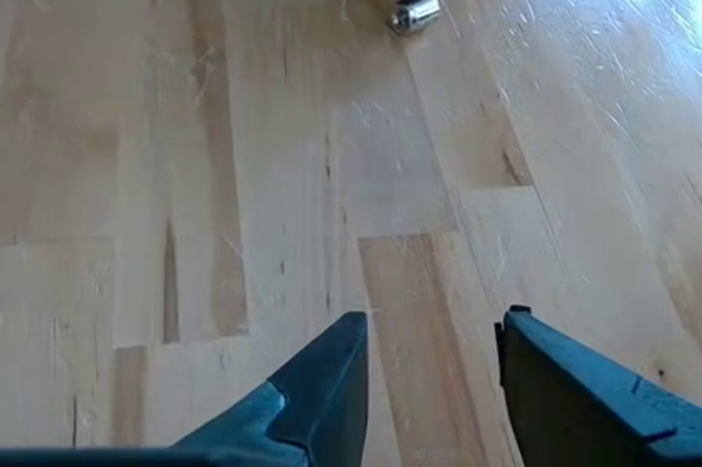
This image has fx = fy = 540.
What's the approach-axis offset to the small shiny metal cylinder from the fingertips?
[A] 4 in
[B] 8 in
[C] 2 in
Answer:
B
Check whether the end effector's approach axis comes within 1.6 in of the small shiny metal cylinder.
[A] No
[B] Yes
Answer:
A
